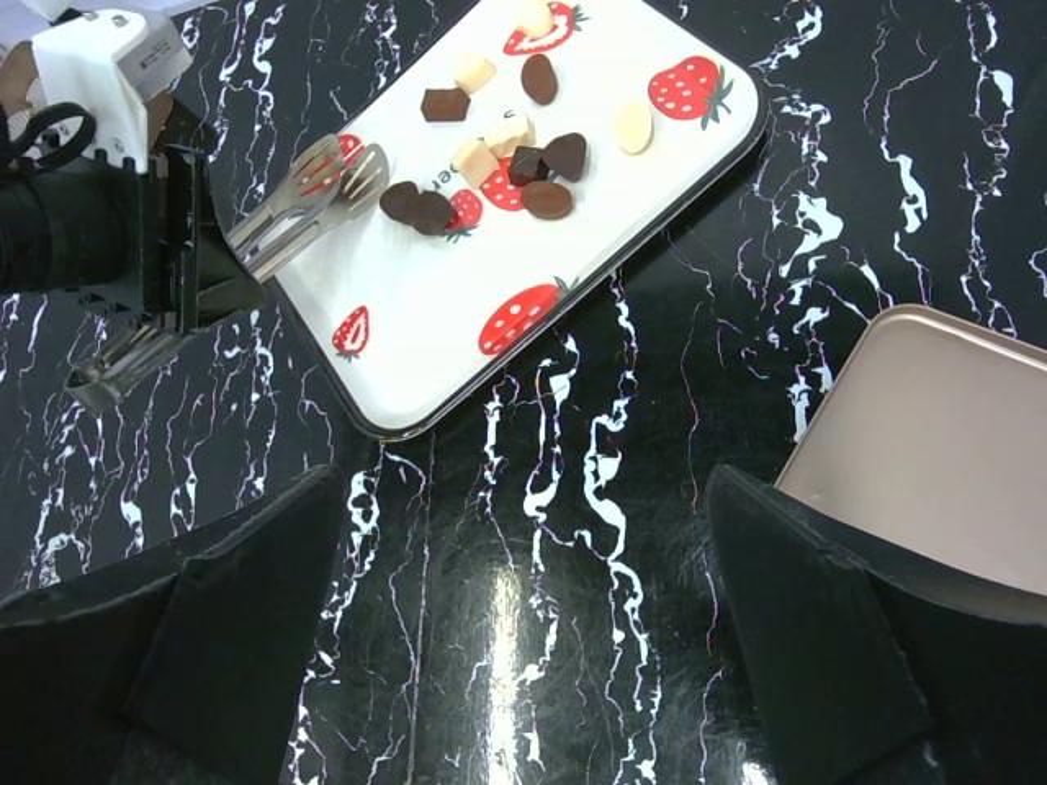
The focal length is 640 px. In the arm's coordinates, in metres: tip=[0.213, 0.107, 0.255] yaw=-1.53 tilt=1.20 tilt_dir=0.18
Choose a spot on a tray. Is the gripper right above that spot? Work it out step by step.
Tray: pixel (427, 327)
Where the gripper would land: (674, 554)
Error right in the picture ~ -0.162 m
Error up in the picture ~ 0.162 m
Picture right, in the arm's axes = (cos(yaw), sin(yaw)) = (cos(-1.53), sin(-1.53)) = (0.041, -0.999)
Picture up, in the arm's axes = (-sin(yaw), cos(yaw)) = (0.999, 0.041)
Move = error right * picture right + error up * picture up = -0.162 * (0.041, -0.999) + 0.162 * (0.999, 0.041) = (0.155, 0.168) m
New position = tip + move = (0.213, 0.107) + (0.155, 0.168) = (0.368, 0.275) m
Length of the move = sqrt(0.155**2 + 0.168**2) = 0.229 m
Lined up (within 0.02 m)? 0.229 >= 0.02, so no
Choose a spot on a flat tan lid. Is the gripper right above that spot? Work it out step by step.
Flat tan lid: pixel (933, 442)
Where the gripper would land: (674, 554)
Error right in the picture ~ 0.140 m
Error up in the picture ~ 0.052 m
Picture right, in the arm's axes = (cos(yaw), sin(yaw)) = (cos(-1.53), sin(-1.53)) = (0.041, -0.999)
Picture up, in the arm's axes = (-sin(yaw), cos(yaw)) = (0.999, 0.041)
Move = error right * picture right + error up * picture up = 0.140 * (0.041, -0.999) + 0.052 * (0.999, 0.041) = (0.058, -0.138) m
New position = tip + move = (0.213, 0.107) + (0.058, -0.138) = (0.271, -0.031) m
Length of the move = sqrt(0.058**2 + (-0.138)**2) = 0.150 m
Lined up (within 0.02 m)? 0.150 >= 0.02, so no
